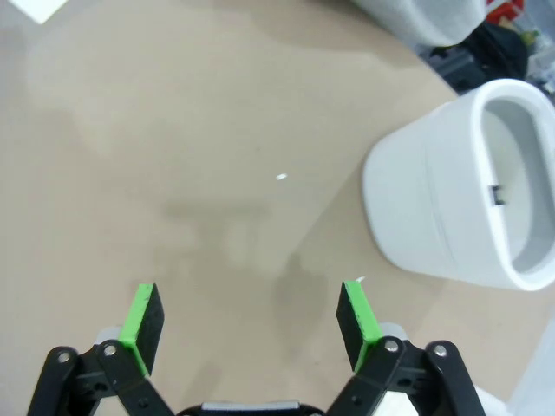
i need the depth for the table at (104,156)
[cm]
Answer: Maybe 22.4 centimeters.
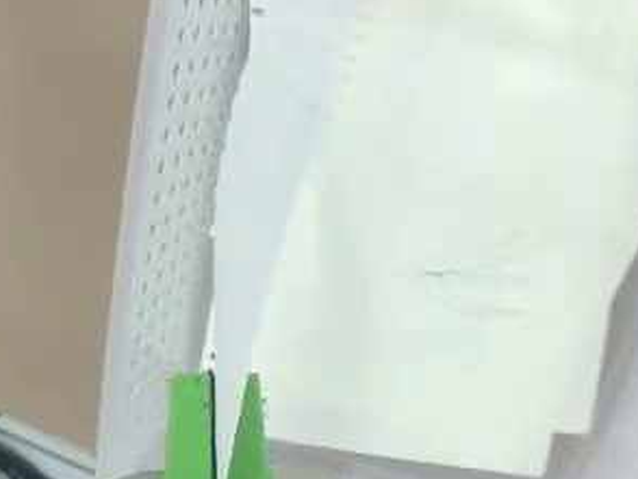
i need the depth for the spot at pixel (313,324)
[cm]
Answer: Maybe 34.6 centimeters.
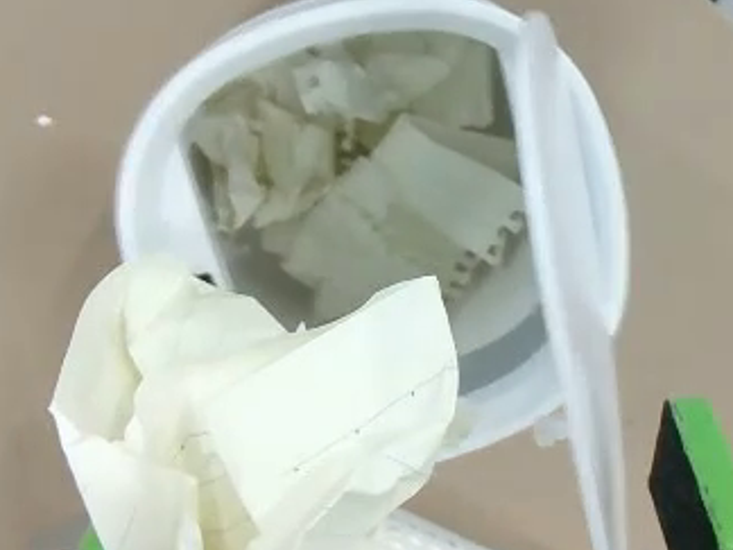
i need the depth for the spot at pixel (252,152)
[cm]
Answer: Maybe 29.3 centimeters.
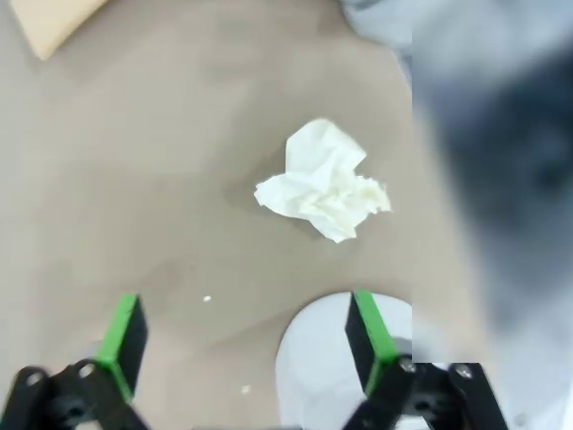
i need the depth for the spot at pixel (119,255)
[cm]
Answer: Maybe 25.5 centimeters.
